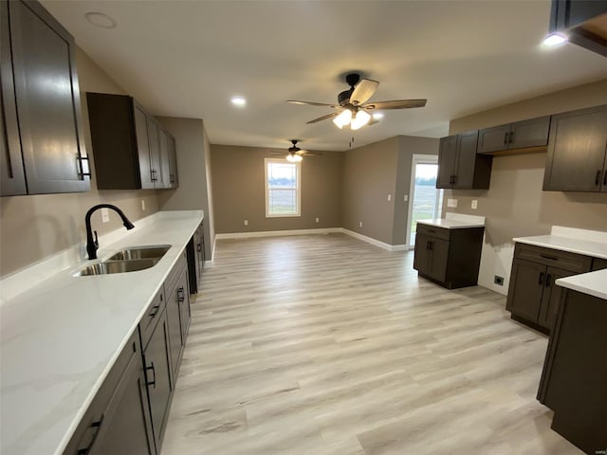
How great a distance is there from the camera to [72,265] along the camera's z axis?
1.79m

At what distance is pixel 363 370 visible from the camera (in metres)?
2.07

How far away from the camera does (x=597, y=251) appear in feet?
7.27

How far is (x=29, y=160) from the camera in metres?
1.03

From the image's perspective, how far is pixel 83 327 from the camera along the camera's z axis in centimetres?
102

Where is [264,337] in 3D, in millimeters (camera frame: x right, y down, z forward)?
(-382, 1073, 2498)

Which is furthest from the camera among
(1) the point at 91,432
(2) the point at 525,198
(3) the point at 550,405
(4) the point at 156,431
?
(2) the point at 525,198

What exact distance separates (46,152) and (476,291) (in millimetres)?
4512

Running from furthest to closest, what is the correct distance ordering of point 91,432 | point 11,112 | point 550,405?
point 550,405 → point 11,112 → point 91,432

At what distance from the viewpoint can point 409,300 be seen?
3297 millimetres

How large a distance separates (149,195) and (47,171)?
2.81m

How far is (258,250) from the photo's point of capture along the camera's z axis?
5715mm

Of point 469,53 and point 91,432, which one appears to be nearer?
point 91,432

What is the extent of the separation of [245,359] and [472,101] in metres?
3.88

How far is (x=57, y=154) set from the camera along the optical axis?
1205mm

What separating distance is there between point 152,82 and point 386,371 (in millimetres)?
3547

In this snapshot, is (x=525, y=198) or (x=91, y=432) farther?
(x=525, y=198)

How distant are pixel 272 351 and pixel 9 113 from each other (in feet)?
7.22

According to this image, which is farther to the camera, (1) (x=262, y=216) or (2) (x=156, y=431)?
(1) (x=262, y=216)

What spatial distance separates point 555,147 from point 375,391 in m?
2.98

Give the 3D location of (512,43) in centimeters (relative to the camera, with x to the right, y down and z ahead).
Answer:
(156, -138, 192)

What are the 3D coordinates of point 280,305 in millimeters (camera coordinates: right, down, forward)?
(-284, 957, 3145)

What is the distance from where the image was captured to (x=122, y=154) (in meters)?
2.28
